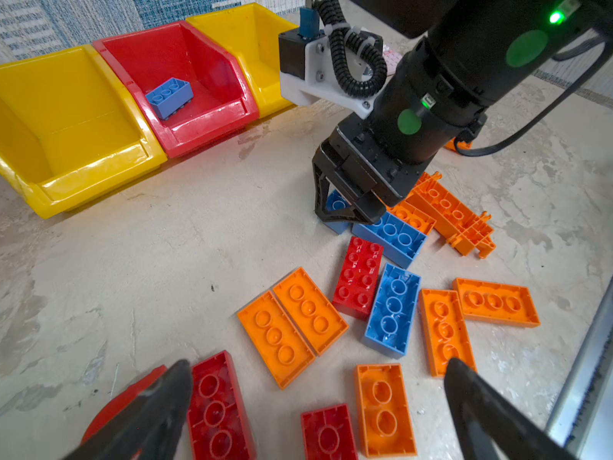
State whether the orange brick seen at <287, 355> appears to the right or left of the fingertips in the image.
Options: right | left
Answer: left
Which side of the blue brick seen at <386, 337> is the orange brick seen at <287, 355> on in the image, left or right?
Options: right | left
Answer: left
